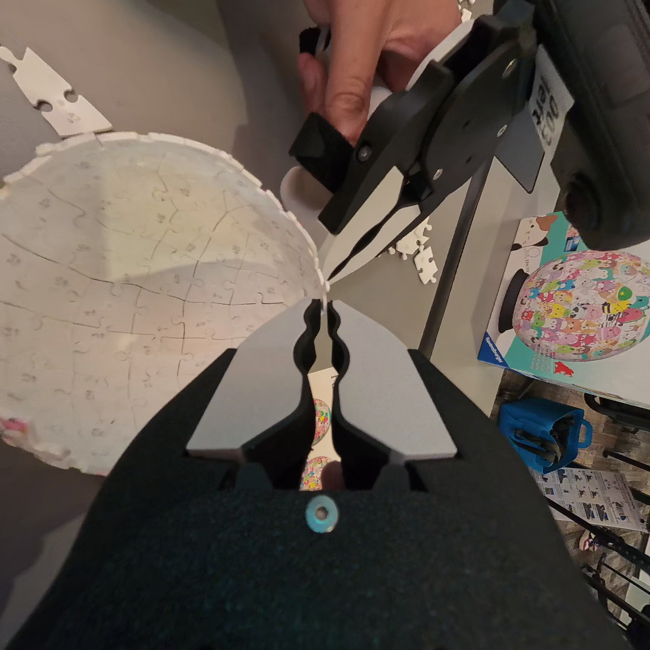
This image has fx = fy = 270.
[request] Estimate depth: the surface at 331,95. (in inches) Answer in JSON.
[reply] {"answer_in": 4.9}
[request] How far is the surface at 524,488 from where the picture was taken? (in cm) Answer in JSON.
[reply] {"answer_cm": 5.7}
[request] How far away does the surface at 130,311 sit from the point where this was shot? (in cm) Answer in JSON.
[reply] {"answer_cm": 14.7}
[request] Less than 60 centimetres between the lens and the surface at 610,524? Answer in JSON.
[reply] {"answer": false}
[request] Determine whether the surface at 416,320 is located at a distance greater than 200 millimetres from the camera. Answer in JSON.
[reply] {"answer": true}
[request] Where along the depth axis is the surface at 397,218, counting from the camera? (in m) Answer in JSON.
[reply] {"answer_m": 0.161}
